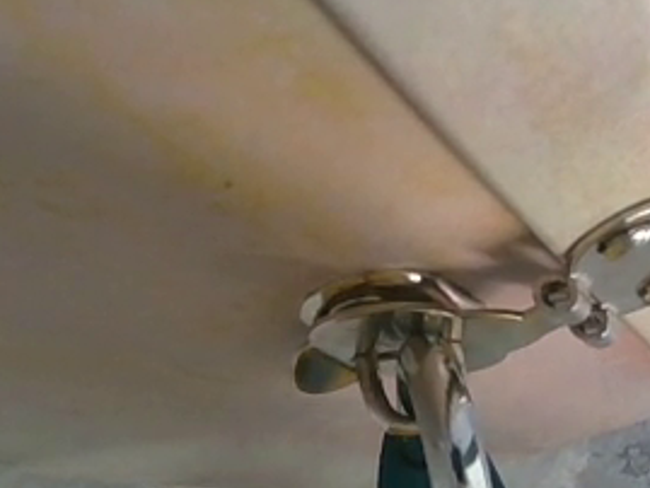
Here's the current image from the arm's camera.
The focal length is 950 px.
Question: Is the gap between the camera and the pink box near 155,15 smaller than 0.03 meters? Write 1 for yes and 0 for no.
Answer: 0

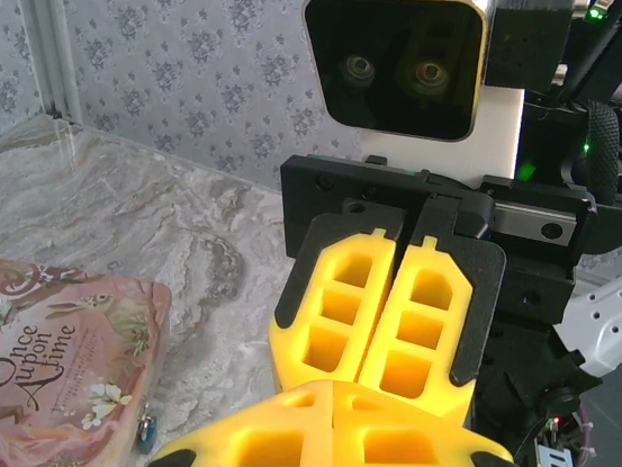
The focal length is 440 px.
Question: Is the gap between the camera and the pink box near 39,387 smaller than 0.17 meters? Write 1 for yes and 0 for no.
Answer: 0

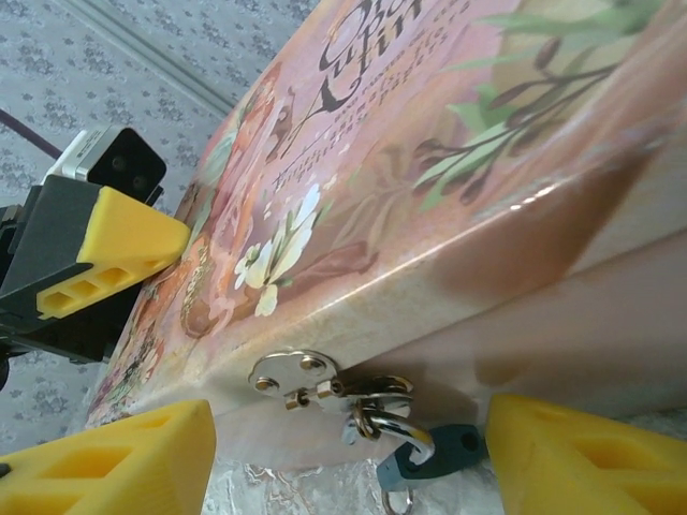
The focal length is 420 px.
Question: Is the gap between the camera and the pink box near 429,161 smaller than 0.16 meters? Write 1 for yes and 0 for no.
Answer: 1

